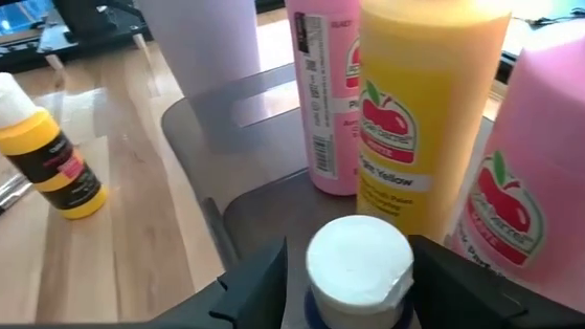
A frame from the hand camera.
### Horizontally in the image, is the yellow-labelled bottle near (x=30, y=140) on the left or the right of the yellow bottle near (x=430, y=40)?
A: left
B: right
A

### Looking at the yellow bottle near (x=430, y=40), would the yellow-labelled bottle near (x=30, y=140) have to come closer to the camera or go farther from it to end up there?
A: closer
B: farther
A

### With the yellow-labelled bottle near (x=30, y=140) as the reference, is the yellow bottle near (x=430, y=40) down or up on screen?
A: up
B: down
A

